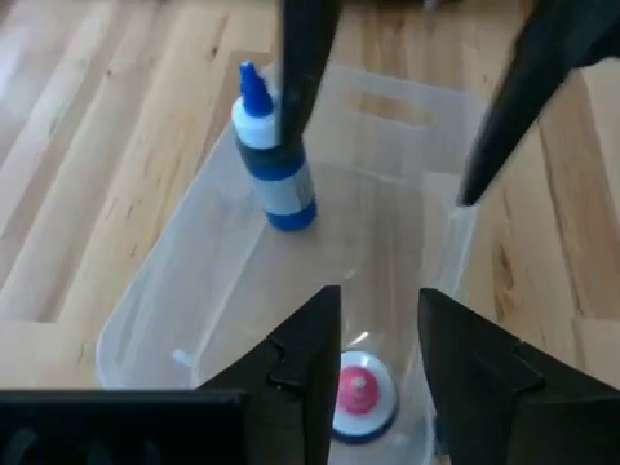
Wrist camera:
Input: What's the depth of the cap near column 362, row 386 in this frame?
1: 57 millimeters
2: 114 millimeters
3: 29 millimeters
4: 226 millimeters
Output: 4
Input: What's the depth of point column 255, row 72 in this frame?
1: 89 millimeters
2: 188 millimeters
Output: 2
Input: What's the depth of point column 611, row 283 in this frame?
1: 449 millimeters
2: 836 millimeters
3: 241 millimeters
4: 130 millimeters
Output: 3
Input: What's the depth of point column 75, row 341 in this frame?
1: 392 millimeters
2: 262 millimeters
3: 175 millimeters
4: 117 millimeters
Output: 2
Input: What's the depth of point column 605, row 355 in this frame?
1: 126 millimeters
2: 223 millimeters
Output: 2
